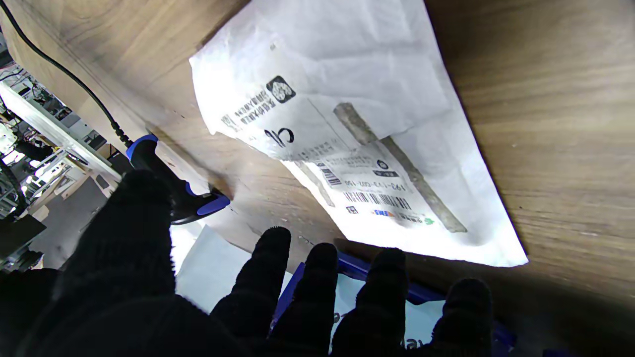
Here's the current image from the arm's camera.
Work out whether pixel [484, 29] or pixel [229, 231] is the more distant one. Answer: pixel [229, 231]
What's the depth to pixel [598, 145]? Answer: 9.4 centimeters
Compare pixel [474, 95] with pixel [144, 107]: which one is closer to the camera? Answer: pixel [474, 95]
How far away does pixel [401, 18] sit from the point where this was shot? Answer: 9.6 centimeters
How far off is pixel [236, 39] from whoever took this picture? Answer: 13.7 centimeters
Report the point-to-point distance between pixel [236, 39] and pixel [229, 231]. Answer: 66.7 centimeters
